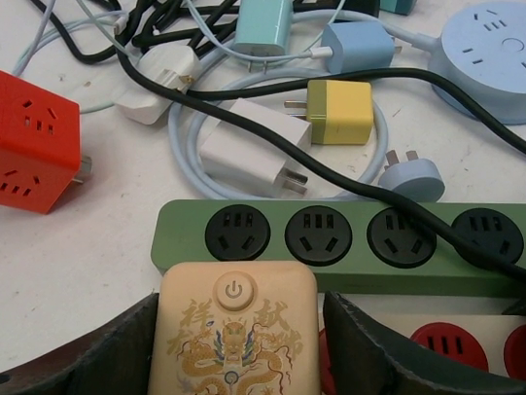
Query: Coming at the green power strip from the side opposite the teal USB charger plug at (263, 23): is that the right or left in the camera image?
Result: Right
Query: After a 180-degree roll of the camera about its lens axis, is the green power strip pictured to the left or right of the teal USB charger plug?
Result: Left
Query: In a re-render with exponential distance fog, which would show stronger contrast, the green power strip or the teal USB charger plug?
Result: The green power strip
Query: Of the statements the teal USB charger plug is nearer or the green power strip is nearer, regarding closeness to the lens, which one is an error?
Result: The teal USB charger plug is nearer
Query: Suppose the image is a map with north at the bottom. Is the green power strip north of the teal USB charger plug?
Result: Yes
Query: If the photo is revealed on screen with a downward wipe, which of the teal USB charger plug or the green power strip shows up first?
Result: The teal USB charger plug
